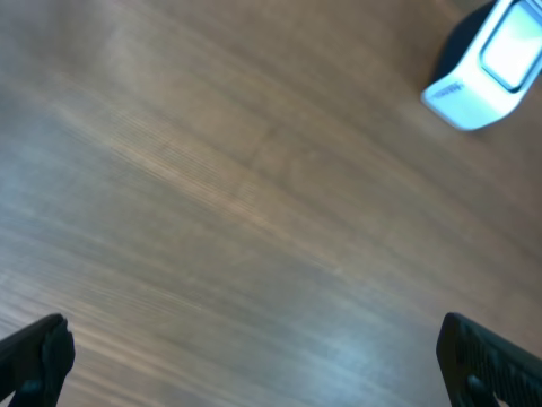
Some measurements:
what depth is the spot at 506,87 at
(Unit: mm)
Approximately 404 mm.

What distance separates the spot at 197,28 from the camera (mm)?
It's roughly 340 mm from the lens.

Need the closer of the spot at 318,296 and the spot at 142,319 to the camera.
I'd say the spot at 142,319.

is the spot at 260,72 nearer to camera compared to the spot at 54,296
Nope.

How much distance separates the camera from the spot at 422,235 (mm)?
Roughly 428 mm.

The spot at 142,319 to the spot at 54,296, how far (mm)?
Around 71 mm.

How far is the spot at 506,87 located from the spot at 422,235 (mm)?
It's about 183 mm.

